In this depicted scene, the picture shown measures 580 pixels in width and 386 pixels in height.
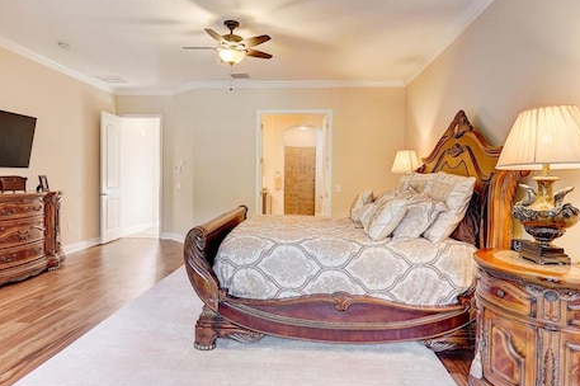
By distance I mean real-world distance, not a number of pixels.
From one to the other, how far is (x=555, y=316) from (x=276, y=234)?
5.44ft

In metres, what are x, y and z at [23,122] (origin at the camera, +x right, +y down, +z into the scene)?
(-3.36, -0.89, 4.14)

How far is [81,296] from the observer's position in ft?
11.2

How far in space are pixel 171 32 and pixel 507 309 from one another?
383cm

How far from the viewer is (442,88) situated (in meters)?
3.92

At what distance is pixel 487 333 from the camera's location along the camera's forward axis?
180 centimetres

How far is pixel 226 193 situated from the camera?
576 cm

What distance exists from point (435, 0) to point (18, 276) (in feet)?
16.9

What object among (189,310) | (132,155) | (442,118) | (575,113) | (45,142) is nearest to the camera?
(575,113)

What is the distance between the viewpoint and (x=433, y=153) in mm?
3867

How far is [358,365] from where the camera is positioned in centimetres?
227

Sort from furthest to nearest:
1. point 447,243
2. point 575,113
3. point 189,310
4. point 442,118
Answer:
1. point 442,118
2. point 189,310
3. point 447,243
4. point 575,113

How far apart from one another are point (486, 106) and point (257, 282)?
2412 millimetres

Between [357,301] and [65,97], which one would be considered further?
[65,97]

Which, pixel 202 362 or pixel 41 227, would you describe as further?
pixel 41 227

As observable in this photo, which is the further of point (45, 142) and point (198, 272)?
point (45, 142)

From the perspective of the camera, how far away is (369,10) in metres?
3.13

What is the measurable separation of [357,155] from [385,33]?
2249mm

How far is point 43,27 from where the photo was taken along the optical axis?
138 inches

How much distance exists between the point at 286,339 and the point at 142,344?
1.04m

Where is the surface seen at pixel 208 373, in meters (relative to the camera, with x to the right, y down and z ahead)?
(-0.51, 1.12, 2.12)

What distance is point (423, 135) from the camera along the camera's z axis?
4647mm

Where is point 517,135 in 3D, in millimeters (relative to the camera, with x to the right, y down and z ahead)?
(1200, -308, 1814)
